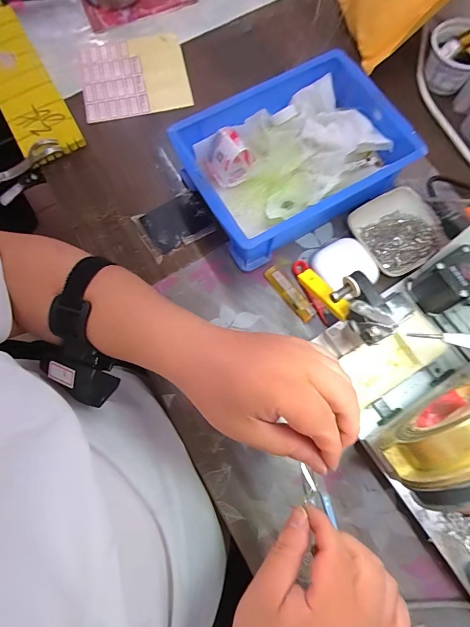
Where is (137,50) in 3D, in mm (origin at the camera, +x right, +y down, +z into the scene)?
(-152, -406, 564)

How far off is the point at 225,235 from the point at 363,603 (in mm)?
383

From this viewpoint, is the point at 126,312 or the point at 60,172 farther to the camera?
the point at 60,172

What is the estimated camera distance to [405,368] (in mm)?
381

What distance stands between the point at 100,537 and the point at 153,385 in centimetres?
17.1

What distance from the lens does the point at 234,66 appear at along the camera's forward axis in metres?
0.619

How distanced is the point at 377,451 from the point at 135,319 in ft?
0.847

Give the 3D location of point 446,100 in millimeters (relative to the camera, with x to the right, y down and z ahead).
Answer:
(306, -307, 530)

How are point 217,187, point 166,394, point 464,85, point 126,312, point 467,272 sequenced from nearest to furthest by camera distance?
point 126,312 < point 467,272 < point 166,394 < point 217,187 < point 464,85

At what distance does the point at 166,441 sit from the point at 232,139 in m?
0.348

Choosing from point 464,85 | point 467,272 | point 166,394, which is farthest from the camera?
point 464,85

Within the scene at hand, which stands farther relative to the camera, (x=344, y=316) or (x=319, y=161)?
(x=319, y=161)

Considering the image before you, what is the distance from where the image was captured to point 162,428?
1.194 feet

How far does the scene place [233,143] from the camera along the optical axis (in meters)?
0.424

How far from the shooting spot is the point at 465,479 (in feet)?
0.650

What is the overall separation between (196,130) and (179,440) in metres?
0.361

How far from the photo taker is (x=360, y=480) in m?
0.371

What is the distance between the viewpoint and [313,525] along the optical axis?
0.753ft

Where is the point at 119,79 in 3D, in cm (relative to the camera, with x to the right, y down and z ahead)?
(-17.3, -34.8, 54.1)

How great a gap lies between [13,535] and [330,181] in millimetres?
444

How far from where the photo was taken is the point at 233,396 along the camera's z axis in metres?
0.213

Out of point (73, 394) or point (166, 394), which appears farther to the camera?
point (166, 394)

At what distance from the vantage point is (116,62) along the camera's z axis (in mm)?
555
